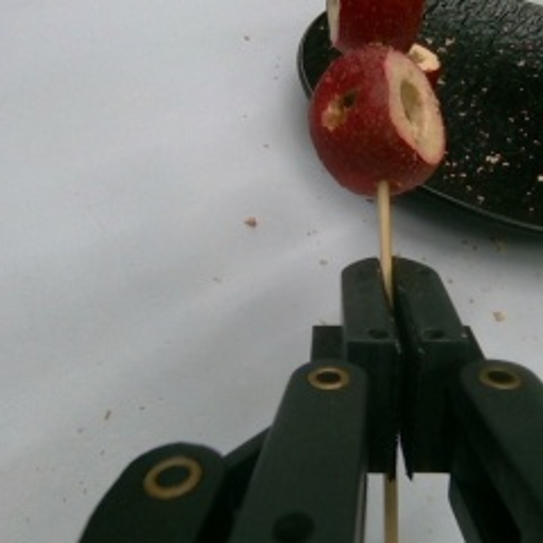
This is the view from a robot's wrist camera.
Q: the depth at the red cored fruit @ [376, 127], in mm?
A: 86 millimeters
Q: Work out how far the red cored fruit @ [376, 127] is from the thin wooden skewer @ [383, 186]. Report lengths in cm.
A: 1.3 centimeters
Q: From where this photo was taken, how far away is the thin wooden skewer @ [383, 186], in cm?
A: 9.5 centimeters
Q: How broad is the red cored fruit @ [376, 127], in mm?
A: 24 millimeters
